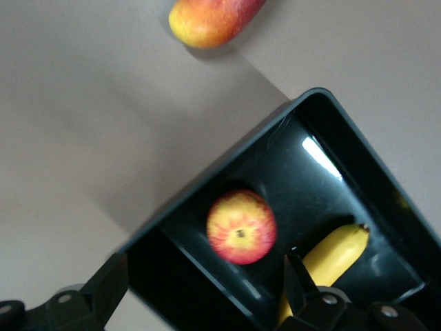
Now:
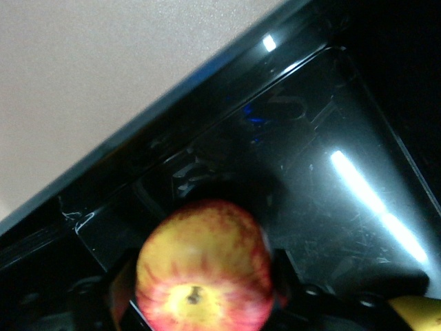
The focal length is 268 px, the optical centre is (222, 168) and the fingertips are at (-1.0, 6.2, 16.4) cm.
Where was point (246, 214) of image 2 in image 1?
[255, 194]
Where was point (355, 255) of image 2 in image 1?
[314, 208]
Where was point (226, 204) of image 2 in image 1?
[246, 190]
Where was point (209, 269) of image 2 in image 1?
[247, 219]
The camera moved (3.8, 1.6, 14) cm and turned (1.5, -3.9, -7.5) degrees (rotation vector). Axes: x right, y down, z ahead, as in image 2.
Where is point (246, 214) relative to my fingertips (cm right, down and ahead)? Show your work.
Same point in image 1: (255, 194)
Lens distortion: small
With the camera's turn undone = (255, 194) rotated by (-1.5, 3.9, 7.5) degrees = (270, 207)
Parallax in x = 270 - 246 = 24 px
Pixels from centre = 270 - 222 = 48 px
Depth = (focal length × move right - pixels from centre × move ahead) / parallax = (268 × 3.8 - 48 × 14) / 24 = (1018.4 - 672) / 24 = 346.4 / 24 = 14.4 cm
Right of the camera = (x - centre x) × depth / focal length = (246 - 222) × 14.4 / 268 = 1.3 cm
Down from the camera = (y - centre y) × depth / focal length = (214 - 168) × 14.4 / 268 = 2.5 cm
Offset = (right, down, depth) - fingertips = (1.3, 2.5, 14.4) - (-1.0, 6.2, 16.4) = (2.3, -3.7, -2.0) cm
Is that point where the fingertips would close? no
